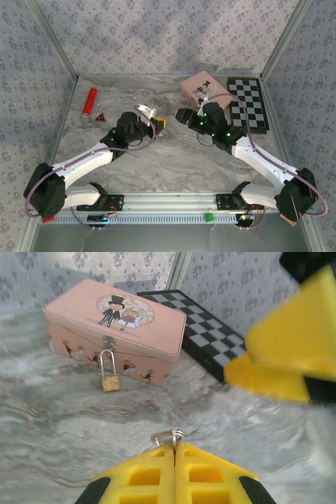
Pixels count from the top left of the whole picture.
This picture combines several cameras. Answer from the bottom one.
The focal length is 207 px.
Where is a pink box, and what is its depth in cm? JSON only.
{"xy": [142, 325], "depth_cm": 39.6}
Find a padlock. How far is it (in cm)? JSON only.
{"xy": [110, 382], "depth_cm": 36.2}
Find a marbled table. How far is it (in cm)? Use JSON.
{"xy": [57, 425], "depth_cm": 29.9}
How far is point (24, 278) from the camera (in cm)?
44.1
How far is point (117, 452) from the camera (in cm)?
29.9
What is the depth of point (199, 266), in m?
0.72
